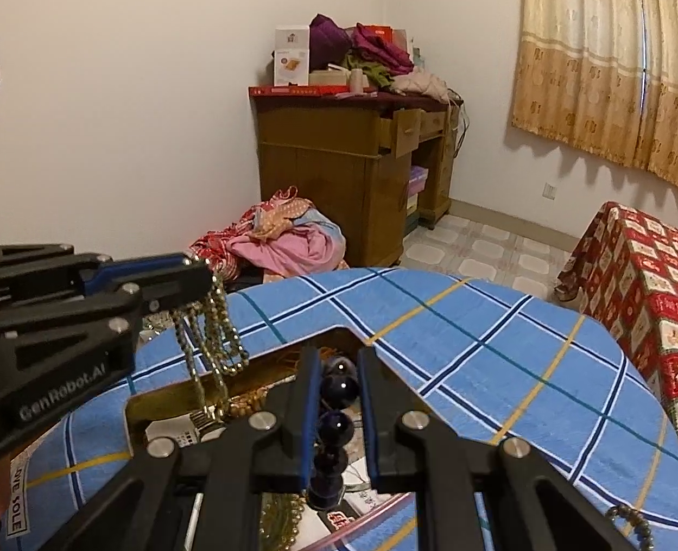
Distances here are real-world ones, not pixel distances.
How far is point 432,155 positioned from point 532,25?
1072 mm

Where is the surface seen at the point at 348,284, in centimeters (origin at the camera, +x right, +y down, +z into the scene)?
(1.2, 1.0, 40.1)

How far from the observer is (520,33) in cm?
135.5

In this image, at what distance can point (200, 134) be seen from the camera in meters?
1.09

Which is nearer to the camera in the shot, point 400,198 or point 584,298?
point 584,298

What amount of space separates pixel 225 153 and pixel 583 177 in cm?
199.0

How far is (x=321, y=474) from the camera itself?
0.361ft

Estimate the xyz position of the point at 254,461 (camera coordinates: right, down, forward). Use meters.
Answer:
(-0.019, 0.043, 0.067)

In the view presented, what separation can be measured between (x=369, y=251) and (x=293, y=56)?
84.8 centimetres

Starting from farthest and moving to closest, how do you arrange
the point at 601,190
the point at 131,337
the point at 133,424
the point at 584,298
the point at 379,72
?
the point at 601,190, the point at 379,72, the point at 584,298, the point at 133,424, the point at 131,337

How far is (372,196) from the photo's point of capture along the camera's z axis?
1189 millimetres

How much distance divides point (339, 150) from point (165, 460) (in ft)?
3.94

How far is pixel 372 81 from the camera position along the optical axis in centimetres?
127.4

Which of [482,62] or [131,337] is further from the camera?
[482,62]

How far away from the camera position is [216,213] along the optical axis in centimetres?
129.5

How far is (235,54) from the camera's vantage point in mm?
1048

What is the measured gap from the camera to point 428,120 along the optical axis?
1435mm

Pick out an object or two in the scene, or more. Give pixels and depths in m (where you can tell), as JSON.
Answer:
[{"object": "bracelet", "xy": [630, 526]}, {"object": "open box", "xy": [166, 399], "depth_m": 0.218}, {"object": "round table", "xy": [508, 363], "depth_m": 0.293}]
